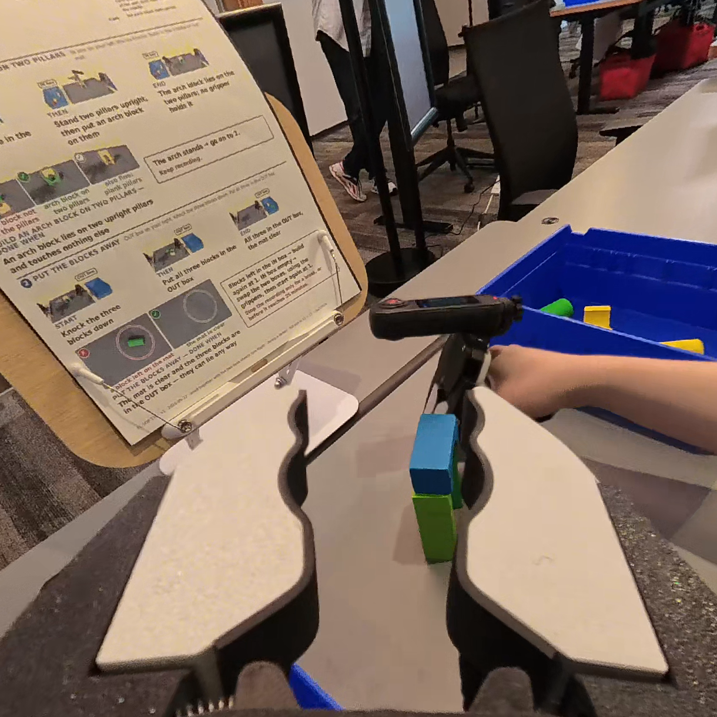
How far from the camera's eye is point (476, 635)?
6.6 centimetres

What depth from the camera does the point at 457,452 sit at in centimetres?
41.6

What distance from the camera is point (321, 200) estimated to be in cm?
53.3

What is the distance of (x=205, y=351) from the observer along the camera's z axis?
44.6 centimetres

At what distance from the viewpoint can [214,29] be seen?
1.603 ft

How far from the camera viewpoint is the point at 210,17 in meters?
0.490

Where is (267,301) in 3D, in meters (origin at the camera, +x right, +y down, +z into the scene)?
(-0.087, -0.049, 0.485)

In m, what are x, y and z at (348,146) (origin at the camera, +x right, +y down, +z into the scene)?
(-0.069, -2.002, 5.003)

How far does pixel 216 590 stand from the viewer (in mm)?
67

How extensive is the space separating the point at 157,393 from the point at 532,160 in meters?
1.398

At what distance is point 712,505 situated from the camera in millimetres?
384

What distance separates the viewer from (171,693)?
5.4 cm

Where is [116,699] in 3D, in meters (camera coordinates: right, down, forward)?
(-0.029, 0.041, 0.054)
